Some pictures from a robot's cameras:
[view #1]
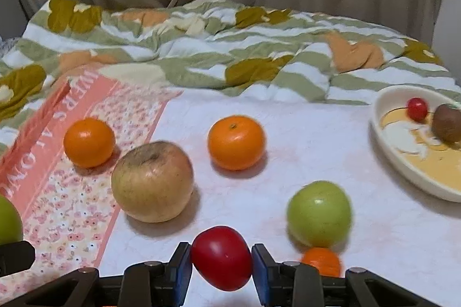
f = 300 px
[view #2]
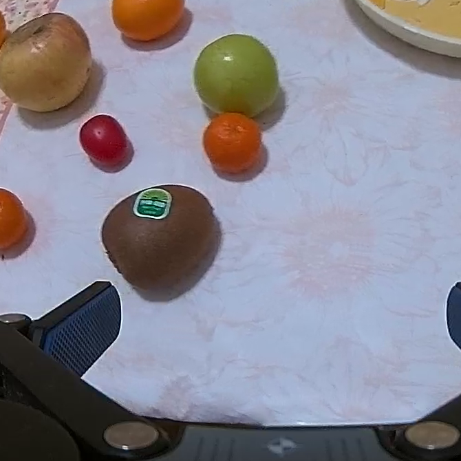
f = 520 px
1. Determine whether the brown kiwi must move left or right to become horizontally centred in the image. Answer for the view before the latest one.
left
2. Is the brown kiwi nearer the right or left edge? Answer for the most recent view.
left
